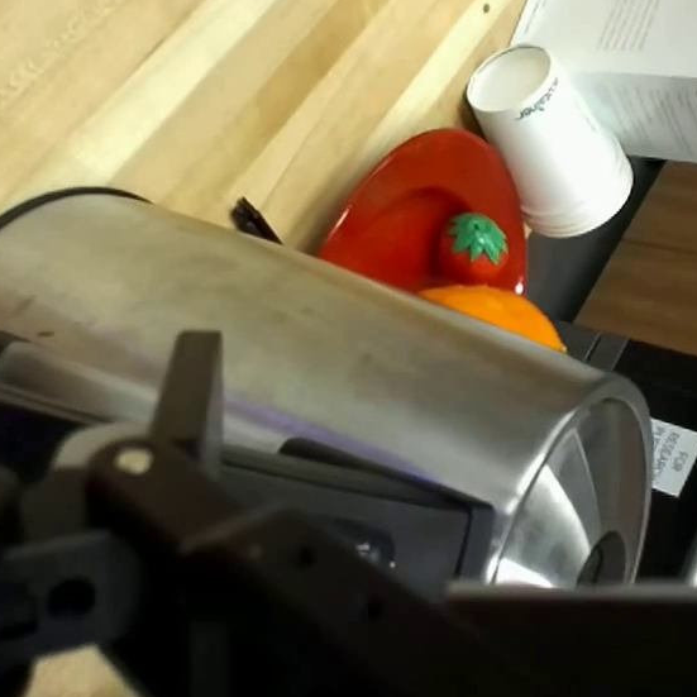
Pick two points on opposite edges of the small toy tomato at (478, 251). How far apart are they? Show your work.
Actual size ≈ 4.1 cm
Edges: (440, 238), (504, 260)
Size in pixels = sqrt((504 - 440)^2 + (260 - 238)^2) = 68 px
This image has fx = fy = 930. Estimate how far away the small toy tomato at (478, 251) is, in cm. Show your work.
Distance from the camera = focal length * actual size / size in pixels = 930 * 4.1 / 68 = 56.1 cm
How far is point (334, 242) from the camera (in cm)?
47.8
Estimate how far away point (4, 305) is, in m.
0.310
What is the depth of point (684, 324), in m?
3.491
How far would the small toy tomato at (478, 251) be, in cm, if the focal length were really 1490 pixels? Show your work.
Distance from the camera = focal length * actual size / size in pixels = 1490 * 4.1 / 68 = 89.8 cm
